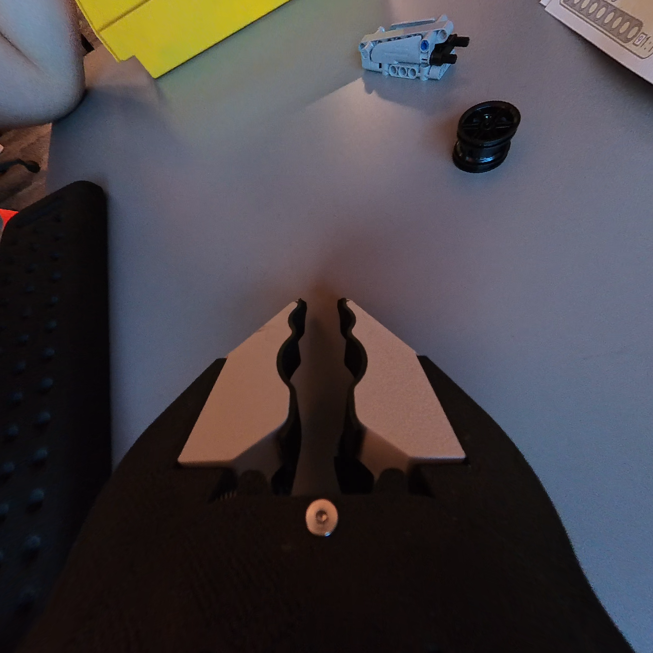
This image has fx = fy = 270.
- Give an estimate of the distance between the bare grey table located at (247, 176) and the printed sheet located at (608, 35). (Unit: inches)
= 9.4
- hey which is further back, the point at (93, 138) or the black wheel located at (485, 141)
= point at (93, 138)
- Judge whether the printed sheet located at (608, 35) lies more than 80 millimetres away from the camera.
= Yes
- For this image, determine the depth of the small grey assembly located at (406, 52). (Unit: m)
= 0.192
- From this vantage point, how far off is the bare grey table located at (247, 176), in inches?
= 8.5
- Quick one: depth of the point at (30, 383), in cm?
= 17.6
